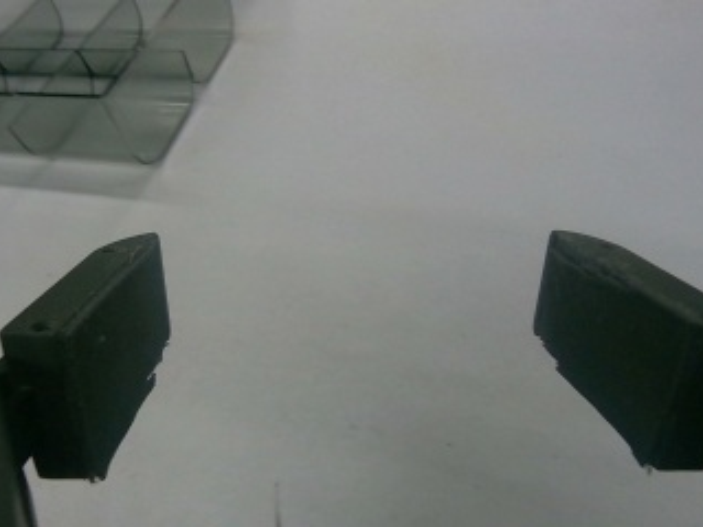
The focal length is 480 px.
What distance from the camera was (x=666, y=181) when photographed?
0.626 feet

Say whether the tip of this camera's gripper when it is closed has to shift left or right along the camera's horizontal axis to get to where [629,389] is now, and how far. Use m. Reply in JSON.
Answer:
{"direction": "right", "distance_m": 0.043}

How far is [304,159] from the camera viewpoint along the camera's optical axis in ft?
0.693

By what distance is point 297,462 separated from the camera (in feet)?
0.454

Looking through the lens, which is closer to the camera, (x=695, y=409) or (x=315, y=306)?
(x=695, y=409)

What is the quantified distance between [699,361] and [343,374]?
0.332ft

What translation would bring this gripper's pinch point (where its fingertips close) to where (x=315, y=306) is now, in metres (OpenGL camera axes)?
(-0.014, -0.009, -0.055)

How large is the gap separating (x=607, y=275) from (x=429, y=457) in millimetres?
80

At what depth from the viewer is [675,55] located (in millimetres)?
233

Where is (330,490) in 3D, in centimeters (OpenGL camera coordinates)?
(-0.6, -6.4, -13.4)

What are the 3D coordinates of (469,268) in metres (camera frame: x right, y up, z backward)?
(0.041, -0.002, -0.173)

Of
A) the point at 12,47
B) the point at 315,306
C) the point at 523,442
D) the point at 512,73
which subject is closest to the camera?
the point at 523,442

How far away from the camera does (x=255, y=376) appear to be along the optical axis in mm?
154

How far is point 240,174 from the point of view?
8.20 inches

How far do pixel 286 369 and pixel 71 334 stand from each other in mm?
97

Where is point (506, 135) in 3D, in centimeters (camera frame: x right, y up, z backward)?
(6.6, 5.5, -21.1)

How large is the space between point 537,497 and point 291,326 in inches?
3.46

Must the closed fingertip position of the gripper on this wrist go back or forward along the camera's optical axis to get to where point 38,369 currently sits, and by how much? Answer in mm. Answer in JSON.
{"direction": "back", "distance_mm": 50}

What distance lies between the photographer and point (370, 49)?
0.256m

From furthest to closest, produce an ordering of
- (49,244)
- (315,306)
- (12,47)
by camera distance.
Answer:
(12,47) > (49,244) > (315,306)

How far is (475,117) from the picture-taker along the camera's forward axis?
219 mm

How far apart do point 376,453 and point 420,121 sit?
0.479ft

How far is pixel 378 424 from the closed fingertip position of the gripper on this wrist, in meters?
0.053

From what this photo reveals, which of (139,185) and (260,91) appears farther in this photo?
(260,91)

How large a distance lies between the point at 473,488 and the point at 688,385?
0.079 metres

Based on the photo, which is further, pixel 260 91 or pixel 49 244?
pixel 260 91

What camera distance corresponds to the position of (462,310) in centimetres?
16.4
